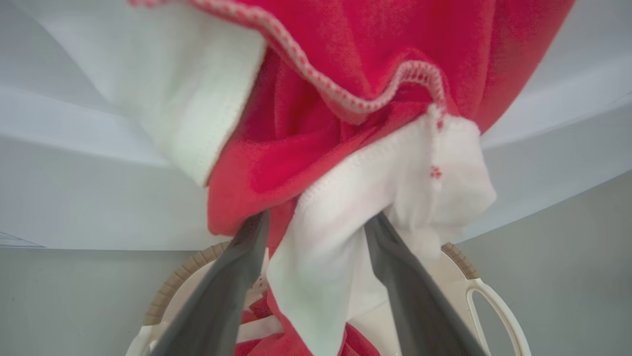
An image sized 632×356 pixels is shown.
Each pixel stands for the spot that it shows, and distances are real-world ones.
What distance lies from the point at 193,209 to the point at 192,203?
1.2 cm

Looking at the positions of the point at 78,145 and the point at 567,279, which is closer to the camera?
the point at 78,145

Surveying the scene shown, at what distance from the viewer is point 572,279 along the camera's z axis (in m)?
0.452

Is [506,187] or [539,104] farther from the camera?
[506,187]

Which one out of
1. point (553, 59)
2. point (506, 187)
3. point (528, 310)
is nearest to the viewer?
point (553, 59)

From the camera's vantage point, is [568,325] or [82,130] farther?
[568,325]

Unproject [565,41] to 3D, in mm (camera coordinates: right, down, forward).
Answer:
(113, -59, 102)

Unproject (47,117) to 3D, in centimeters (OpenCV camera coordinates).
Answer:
(-14.1, -2.9, 12.0)

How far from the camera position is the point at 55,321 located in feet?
0.865

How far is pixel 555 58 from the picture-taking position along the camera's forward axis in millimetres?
108

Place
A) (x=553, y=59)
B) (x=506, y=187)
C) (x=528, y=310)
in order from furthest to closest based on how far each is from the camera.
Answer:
1. (x=528, y=310)
2. (x=506, y=187)
3. (x=553, y=59)

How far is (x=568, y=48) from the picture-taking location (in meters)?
0.103

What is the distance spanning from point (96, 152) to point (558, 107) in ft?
0.833

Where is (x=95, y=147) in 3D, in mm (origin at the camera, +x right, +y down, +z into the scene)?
(-125, -14, 133)

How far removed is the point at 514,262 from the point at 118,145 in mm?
605

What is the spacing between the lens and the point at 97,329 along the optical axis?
27.0cm

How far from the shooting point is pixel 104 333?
10.65 inches

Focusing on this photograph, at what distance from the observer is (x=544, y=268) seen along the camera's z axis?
1.480 ft

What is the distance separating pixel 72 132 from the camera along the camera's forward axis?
4.96 inches

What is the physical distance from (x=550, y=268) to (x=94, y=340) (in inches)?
29.47

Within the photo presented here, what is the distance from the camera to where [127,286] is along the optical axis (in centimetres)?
29.7

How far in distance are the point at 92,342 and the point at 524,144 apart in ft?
1.503

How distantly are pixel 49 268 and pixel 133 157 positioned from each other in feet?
0.995
